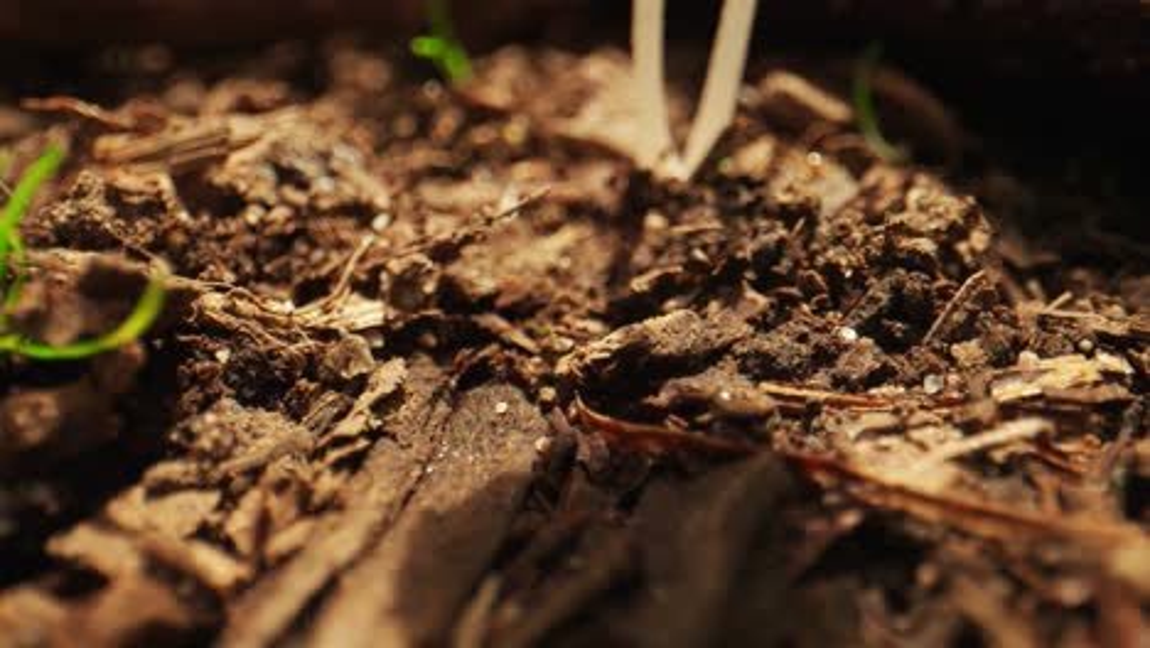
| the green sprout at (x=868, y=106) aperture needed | 0.2 cm |
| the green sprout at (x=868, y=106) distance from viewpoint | 13.0 cm |
